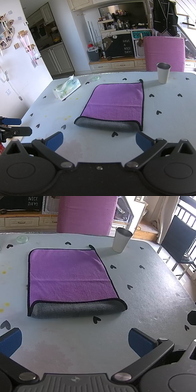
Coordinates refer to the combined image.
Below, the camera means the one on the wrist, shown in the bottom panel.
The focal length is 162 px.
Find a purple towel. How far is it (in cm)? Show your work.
Position in the image: (69, 277)
Opposite edges: (27, 283), (111, 279)
Size in pixels = √((111 - 27)² + (283 - 279)²) = 84 px
Actual size ≈ 30.0 cm
Depth = focal length · actual size / size in pixels = 162 · 30.0 / 84 = 57.9 cm
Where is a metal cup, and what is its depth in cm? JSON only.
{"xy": [121, 240], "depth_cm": 68.6}
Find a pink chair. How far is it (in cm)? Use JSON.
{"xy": [86, 210], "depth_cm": 187.4}
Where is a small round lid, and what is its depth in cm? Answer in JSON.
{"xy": [21, 239], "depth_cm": 65.1}
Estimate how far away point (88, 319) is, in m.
0.462
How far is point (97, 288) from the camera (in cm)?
54.9
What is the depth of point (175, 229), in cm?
156.9
